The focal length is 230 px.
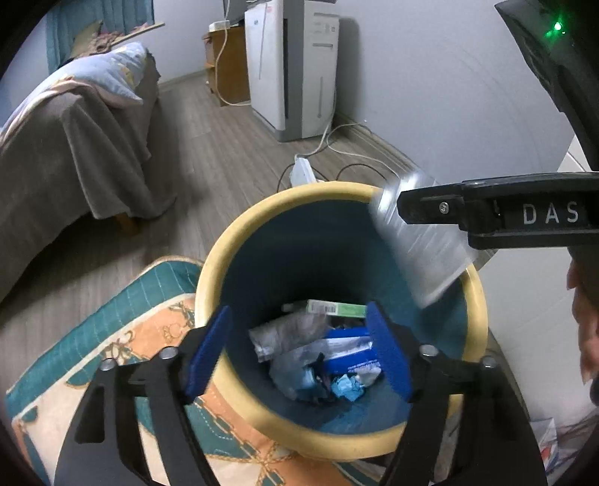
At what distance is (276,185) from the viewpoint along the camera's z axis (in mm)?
666

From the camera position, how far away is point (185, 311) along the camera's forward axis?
0.621ft

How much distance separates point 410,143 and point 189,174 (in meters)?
0.746

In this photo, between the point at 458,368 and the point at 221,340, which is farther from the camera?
the point at 221,340

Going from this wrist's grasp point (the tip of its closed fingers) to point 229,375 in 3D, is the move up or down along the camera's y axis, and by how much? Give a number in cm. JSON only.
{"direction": "down", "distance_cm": 5.3}

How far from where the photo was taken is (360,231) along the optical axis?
0.280 metres

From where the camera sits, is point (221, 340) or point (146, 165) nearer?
point (221, 340)

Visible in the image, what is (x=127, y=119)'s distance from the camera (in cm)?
44.2

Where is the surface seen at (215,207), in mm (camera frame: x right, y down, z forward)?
(-237, -112, 612)

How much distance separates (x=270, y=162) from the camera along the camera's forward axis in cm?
74.7

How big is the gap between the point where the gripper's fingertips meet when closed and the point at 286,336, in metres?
0.174

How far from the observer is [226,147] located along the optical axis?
2.695 feet

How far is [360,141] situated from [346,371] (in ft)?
2.621

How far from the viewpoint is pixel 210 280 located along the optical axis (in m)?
0.177

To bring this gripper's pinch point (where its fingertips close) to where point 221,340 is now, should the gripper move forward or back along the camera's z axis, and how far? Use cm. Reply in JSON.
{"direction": "back", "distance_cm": 3.5}

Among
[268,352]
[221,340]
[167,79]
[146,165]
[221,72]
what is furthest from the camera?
[167,79]

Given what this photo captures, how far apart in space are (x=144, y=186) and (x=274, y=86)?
54.5cm

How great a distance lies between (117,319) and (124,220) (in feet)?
1.548

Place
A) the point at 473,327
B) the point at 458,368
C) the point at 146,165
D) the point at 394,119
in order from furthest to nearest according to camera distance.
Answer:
the point at 146,165 → the point at 394,119 → the point at 473,327 → the point at 458,368

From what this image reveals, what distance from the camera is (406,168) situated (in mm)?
667

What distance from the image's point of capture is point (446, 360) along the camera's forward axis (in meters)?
0.066

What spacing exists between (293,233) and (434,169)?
0.564 metres

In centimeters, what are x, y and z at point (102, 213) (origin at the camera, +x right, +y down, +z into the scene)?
(-44.3, -7.6, 37.3)

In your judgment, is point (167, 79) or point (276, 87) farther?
point (167, 79)

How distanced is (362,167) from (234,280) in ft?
2.189

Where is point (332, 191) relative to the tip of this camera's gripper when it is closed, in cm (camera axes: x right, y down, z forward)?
(3.6, -9.5, 11.7)

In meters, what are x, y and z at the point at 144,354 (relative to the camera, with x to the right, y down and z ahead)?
(-0.141, 0.098, 0.157)
